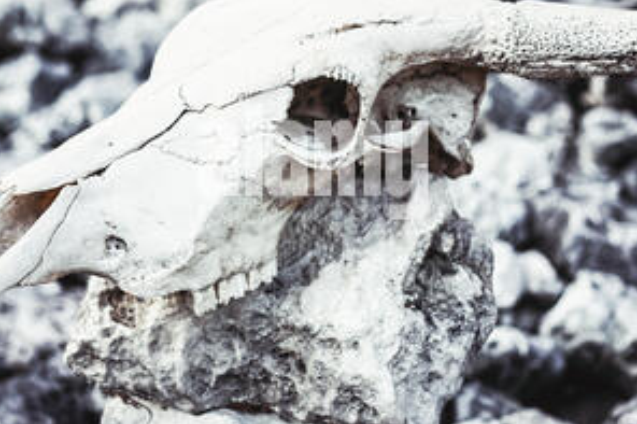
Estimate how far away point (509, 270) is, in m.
4.328
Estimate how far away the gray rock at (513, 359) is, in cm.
403.5
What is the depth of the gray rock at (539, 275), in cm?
437.5
